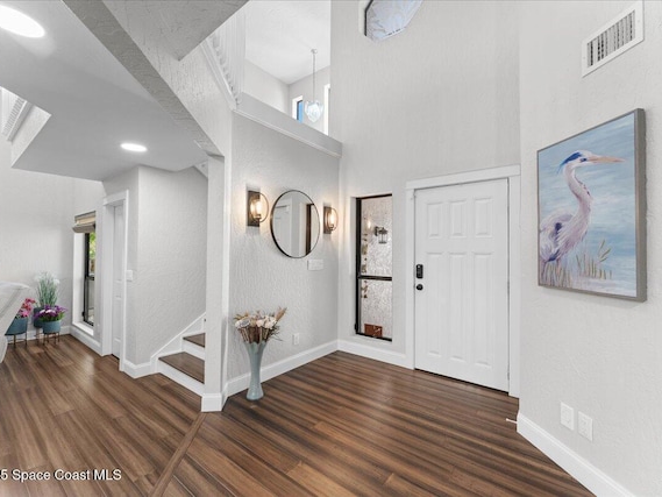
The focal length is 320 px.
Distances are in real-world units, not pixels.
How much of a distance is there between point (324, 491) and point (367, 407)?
95 cm

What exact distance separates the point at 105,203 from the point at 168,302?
1618 millimetres

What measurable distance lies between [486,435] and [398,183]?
98.2 inches

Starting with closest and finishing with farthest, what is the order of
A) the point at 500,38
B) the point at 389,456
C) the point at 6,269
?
the point at 389,456
the point at 500,38
the point at 6,269

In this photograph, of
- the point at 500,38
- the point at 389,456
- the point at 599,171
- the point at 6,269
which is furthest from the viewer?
the point at 6,269

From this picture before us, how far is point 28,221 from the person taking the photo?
5.27 metres

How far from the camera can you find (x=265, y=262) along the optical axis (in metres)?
3.12

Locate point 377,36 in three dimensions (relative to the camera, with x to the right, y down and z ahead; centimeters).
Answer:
(57, -258, 387)

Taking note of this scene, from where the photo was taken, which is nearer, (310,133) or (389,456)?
(389,456)

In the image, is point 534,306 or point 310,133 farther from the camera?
point 310,133

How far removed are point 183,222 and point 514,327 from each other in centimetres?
379

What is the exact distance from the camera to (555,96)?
6.52 feet

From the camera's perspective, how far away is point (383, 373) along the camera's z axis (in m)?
3.32

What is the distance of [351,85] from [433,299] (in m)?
2.85

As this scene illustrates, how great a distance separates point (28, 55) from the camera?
162 centimetres

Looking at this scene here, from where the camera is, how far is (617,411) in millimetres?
1582

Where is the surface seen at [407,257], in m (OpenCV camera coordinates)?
(0.85, 0.10, 3.48)

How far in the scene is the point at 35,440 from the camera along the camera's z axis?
7.75ft

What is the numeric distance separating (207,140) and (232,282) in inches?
46.2

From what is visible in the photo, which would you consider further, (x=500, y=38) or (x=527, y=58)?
(x=500, y=38)

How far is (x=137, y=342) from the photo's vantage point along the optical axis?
3532 mm

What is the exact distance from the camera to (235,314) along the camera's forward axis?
281cm

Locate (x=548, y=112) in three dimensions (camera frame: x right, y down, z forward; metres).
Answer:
(1.41, -0.88, 2.04)
